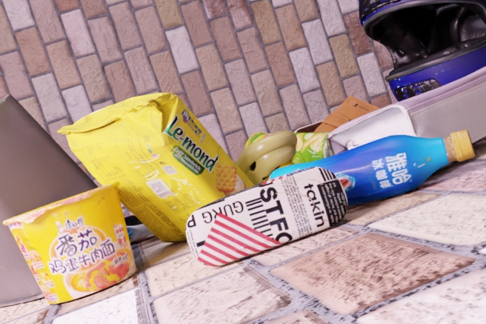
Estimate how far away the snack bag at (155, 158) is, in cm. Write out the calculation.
Edge pixels: (80, 118), (184, 239)
True size parallel to the image plane ~ 20.2 cm
Size in pixels = sqrt((184 - 80)**2 + (239 - 118)**2) = 160 px
Focal length ~ 680 px
Distance from the camera = focal length * true size / size in pixels = 680 * 20.2 / 160 = 85.8 cm
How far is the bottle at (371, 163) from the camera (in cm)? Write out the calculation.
Edge pixels: (271, 181), (473, 151)
True size parallel to the image plane ~ 22.0 cm
Size in pixels = sqrt((473 - 271)**2 + (181 - 151)**2) = 204 px
Distance from the camera = focal length * true size / size in pixels = 680 * 22.0 / 204 = 73.3 cm
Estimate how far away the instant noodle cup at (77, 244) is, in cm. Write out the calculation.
Edge pixels: (23, 258), (126, 224)
True size parallel to the image plane ~ 12.6 cm
Size in pixels = sqrt((126 - 23)**2 + (258 - 224)**2) = 108 px
Distance from the camera = focal length * true size / size in pixels = 680 * 12.6 / 108 = 79.3 cm
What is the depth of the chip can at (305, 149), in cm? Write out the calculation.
Edge pixels: (245, 147), (328, 146)
True size parallel to the image plane ~ 14.5 cm
Size in pixels = sqrt((328 - 245)**2 + (147 - 146)**2) = 83 px
Distance from the camera = focal length * true size / size in pixels = 680 * 14.5 / 83 = 118.8 cm
